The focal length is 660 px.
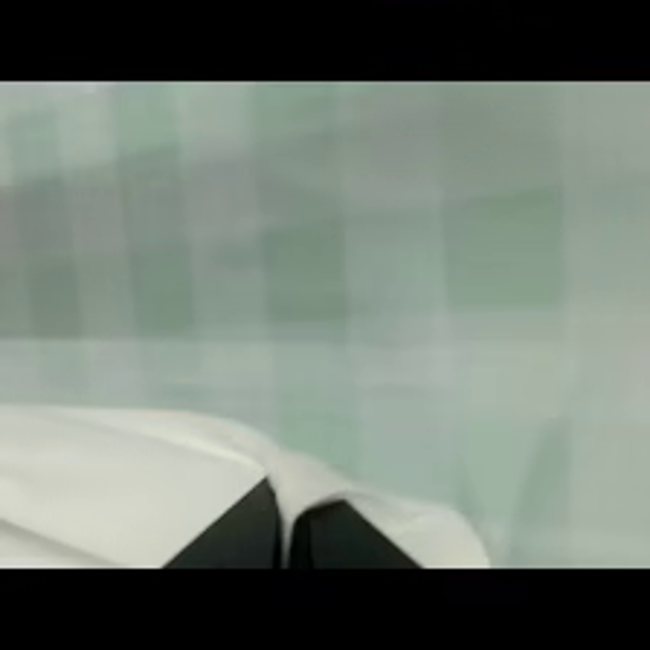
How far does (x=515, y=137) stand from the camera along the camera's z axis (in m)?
0.22

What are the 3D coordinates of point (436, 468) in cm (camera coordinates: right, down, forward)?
(5.9, 4.1, 25.4)

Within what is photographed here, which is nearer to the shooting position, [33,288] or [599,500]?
[599,500]

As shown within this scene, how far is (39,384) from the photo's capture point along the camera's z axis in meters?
0.37

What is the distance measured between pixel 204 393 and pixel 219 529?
165mm

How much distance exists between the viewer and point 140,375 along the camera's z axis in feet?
1.09

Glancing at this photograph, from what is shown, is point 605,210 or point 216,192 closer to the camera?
point 605,210

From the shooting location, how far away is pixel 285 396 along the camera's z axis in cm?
28.7

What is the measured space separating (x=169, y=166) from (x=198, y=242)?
0.04 m

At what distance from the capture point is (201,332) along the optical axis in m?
0.30

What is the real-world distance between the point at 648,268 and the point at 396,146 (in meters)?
0.09

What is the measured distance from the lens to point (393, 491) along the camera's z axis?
26.6cm

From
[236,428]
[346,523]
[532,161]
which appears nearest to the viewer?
[346,523]

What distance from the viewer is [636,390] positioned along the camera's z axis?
0.21 m

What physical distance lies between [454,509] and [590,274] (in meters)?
0.10

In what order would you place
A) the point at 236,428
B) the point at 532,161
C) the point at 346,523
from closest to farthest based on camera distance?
the point at 346,523, the point at 532,161, the point at 236,428

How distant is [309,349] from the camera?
10.83 inches

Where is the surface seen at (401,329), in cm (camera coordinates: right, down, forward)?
(4.5, -1.2, 25.1)

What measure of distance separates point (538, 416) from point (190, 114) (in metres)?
0.19

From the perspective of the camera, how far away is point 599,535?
226 mm

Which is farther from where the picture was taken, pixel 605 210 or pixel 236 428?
pixel 236 428

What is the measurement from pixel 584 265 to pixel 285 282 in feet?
0.37

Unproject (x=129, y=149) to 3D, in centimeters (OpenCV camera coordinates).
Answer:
(-7.1, -9.9, 31.1)
